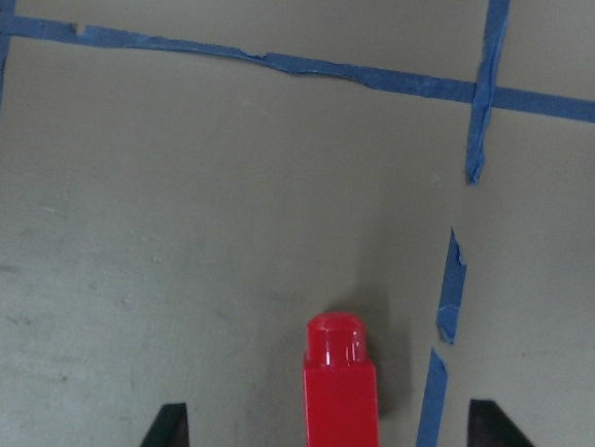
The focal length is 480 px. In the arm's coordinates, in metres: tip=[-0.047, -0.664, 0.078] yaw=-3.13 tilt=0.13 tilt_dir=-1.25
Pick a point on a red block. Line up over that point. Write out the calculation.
Red block: at (340, 398)
Spot straight below the gripper: (322, 378)
Offset right in the picture ~ 0.008 m
Offset up in the picture ~ -0.008 m
Picture right, in the arm's axes = (cos(yaw), sin(yaw)) = (cos(-3.13), sin(-3.13)) = (-1.000, -0.012)
Picture up, in the arm's axes = (-sin(yaw), cos(yaw)) = (0.012, -1.000)
Move = offset right * picture right + offset up * picture up = 0.008 * (-1.000, -0.012) + (-0.008) * (0.012, -1.000) = (-0.008, 0.008) m
New position = tip + move = (-0.047, -0.664) + (-0.008, 0.008) = (-0.055, -0.656) m
Length of the move = sqrt((-0.008)**2 + 0.008**2) = 0.011 m
Already lined up (within 0.02 m)? 0.011 < 0.02, so yes
